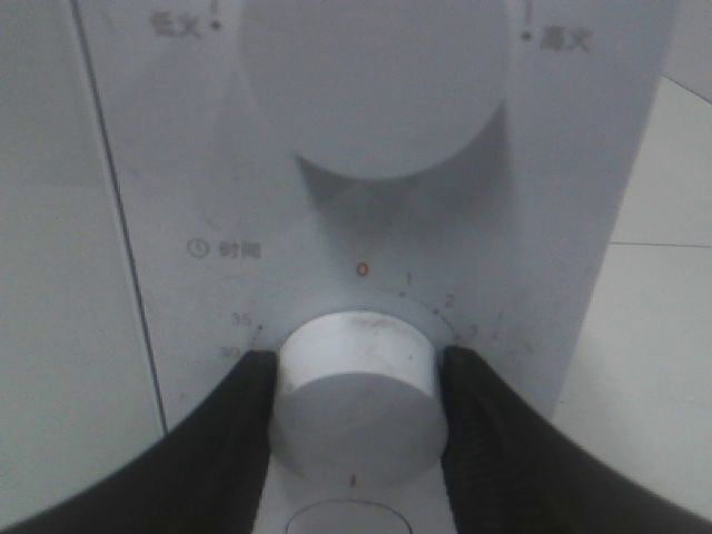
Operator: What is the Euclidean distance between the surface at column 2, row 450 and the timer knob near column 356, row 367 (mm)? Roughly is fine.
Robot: 103
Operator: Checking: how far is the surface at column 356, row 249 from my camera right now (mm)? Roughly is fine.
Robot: 108
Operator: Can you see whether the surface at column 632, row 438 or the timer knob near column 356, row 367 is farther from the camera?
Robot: surface at column 632, row 438
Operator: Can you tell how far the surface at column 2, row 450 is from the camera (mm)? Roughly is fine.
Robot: 143
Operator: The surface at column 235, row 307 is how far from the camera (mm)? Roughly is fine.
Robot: 116
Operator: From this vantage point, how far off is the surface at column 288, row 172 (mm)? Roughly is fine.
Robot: 100
